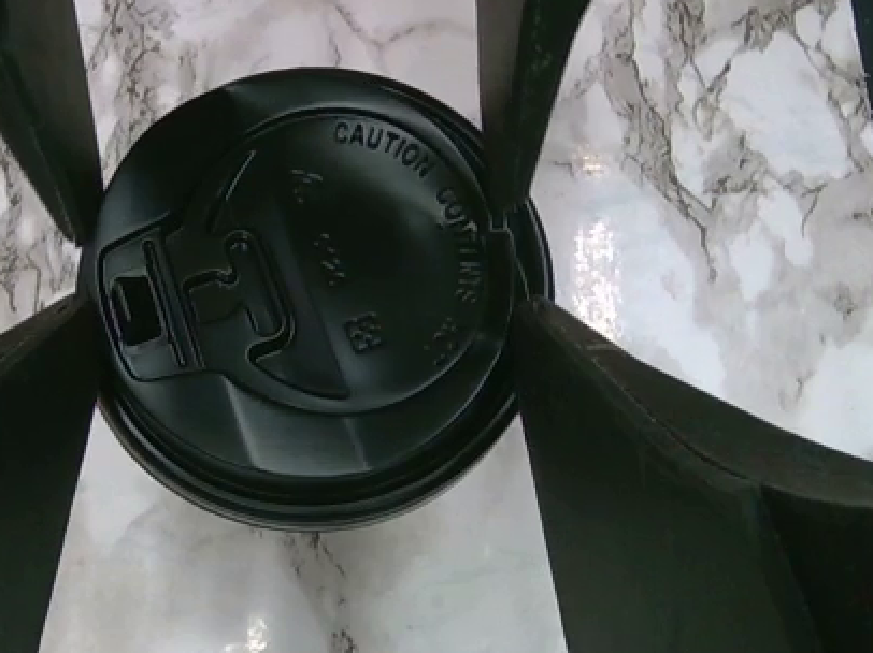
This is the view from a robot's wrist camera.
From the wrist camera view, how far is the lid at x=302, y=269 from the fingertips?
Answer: Looks like 0.9 centimetres.
